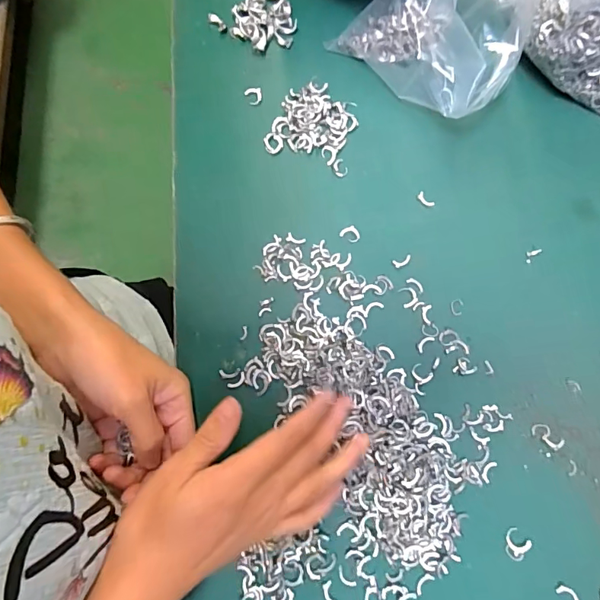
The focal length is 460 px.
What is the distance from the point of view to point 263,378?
1.064 feet

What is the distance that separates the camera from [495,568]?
0.300 metres

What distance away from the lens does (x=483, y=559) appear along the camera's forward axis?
0.301 metres

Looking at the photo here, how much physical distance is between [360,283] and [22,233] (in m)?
0.230

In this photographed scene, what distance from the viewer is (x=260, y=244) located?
1.119ft

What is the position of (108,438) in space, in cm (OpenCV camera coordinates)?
(-12.3, 8.8, 30.5)

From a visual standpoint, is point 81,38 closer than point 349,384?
No

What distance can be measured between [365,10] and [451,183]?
155 mm

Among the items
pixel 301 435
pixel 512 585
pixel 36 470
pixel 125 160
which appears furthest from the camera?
pixel 125 160

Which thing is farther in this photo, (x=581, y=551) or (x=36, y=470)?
(x=581, y=551)

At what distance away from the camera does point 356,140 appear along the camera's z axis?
351 mm

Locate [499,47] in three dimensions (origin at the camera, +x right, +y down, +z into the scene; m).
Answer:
(0.136, -0.172, 0.295)

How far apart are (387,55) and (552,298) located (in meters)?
0.228

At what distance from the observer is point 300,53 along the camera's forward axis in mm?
365

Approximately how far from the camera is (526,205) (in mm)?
339

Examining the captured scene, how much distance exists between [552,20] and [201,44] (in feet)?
0.883

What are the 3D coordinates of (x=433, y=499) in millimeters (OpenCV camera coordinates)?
(89, 131, 307)

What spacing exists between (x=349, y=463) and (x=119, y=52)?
1299 mm

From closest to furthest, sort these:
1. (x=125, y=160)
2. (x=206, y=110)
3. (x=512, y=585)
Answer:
1. (x=512, y=585)
2. (x=206, y=110)
3. (x=125, y=160)

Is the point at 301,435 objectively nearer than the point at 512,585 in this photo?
Yes

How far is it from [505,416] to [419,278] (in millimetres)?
111

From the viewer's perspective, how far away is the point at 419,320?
1.071ft

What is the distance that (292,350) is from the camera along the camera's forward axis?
1.067 ft
